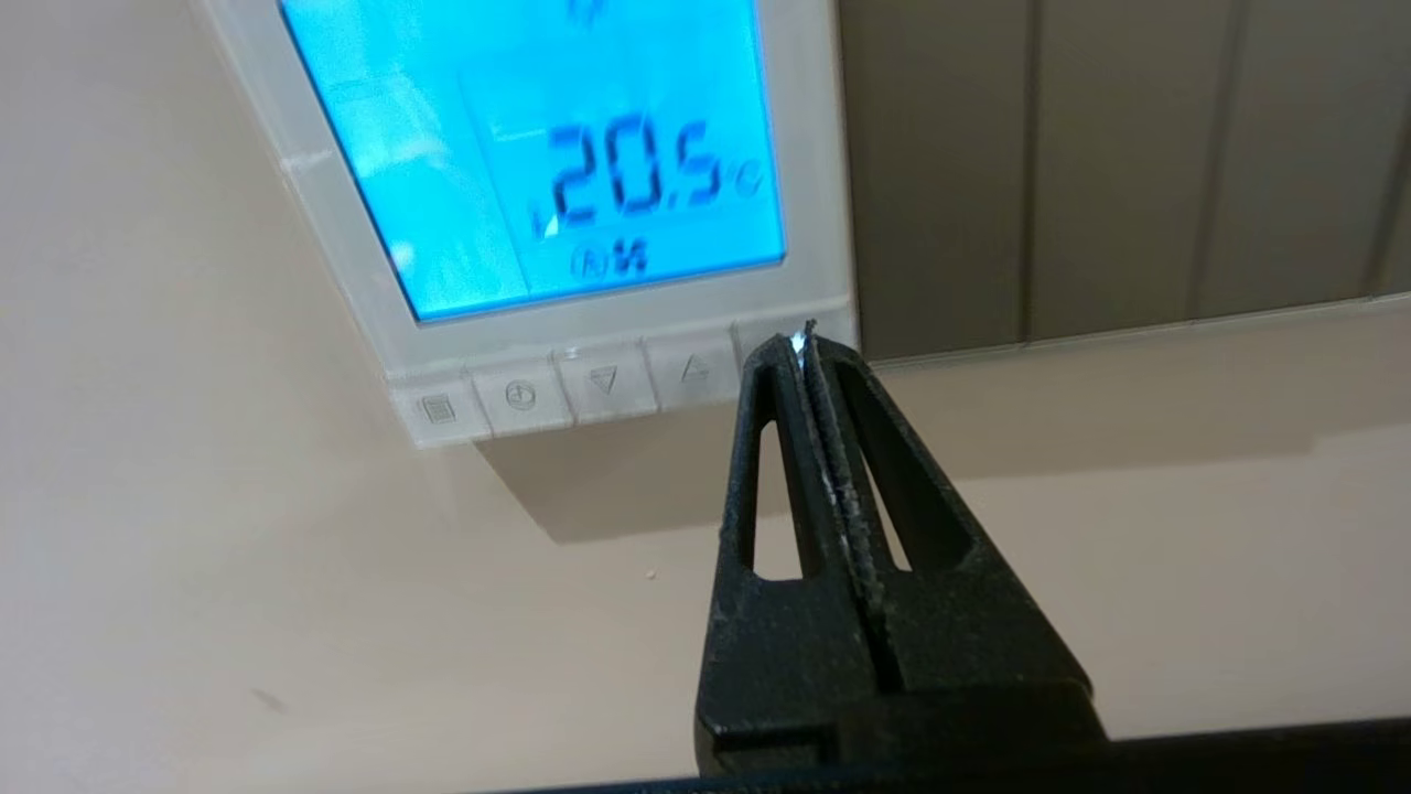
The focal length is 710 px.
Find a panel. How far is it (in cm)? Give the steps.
Position in the image: (331, 221)
Endpoints: (310, 223), (848, 188)
Span in pixels = √((848 − 310)² + (223 − 188)²) = 539 px
Real span ≈ 8.2 cm
Distance from the camera = focal length × real span / span in pixels = 710 × 8.2 / 539 = 10.8 cm
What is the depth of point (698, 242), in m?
0.111
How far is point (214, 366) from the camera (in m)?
0.141
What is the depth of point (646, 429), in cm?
15.0
